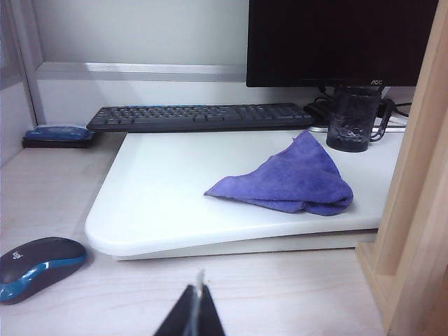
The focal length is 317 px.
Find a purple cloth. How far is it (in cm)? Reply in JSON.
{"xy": [290, 178], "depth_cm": 38.3}
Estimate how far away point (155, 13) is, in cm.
68.0
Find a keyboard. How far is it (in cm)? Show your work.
Location: (199, 116)
Opposite edges: (90, 121), (312, 116)
Size in pixels = √((312 - 90)² + (121 - 116)²) = 222 px
Actual size ≈ 43.4 cm
Depth = focal length · actual size / size in pixels = 317 · 43.4 / 222 = 62.0 cm
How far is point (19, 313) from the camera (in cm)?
29.5
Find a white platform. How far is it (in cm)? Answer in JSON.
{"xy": [161, 202], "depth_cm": 38.1}
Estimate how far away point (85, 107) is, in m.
0.711
